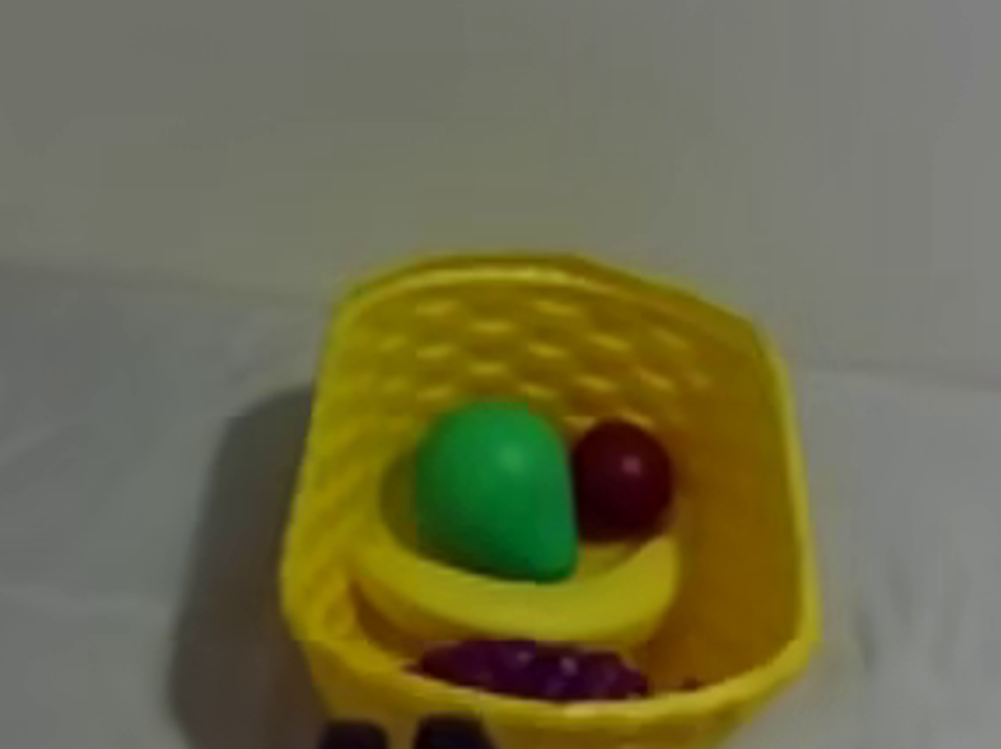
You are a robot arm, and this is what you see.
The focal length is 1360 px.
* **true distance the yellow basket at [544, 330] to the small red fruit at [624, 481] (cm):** 7.8
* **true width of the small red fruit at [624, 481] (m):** 0.045
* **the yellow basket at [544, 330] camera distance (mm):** 614
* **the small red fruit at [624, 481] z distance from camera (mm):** 598
